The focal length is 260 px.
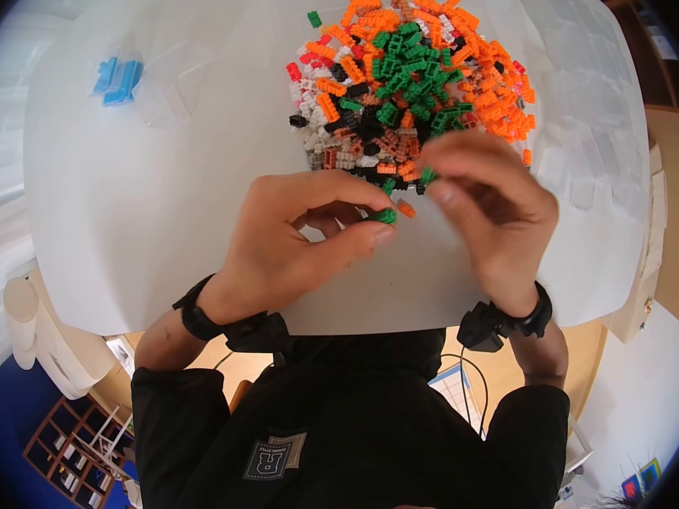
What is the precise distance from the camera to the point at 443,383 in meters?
1.186

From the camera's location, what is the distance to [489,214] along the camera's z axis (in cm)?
16.7

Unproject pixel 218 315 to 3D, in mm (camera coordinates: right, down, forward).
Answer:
(-86, 44, 167)

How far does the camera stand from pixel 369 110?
0.160 meters

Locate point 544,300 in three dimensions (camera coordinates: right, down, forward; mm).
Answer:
(173, 39, 166)

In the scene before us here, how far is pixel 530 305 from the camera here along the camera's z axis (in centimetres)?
16.1

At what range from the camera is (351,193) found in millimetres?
142

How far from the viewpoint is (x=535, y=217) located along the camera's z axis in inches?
4.74

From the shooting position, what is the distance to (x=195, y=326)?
0.177 metres

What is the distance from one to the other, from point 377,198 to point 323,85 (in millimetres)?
88

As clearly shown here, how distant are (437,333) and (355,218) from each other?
308 mm

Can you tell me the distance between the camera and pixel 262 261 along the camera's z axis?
0.459ft

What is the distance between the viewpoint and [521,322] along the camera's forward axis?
0.588ft

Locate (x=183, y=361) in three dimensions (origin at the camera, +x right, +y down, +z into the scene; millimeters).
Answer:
(-175, 122, 238)
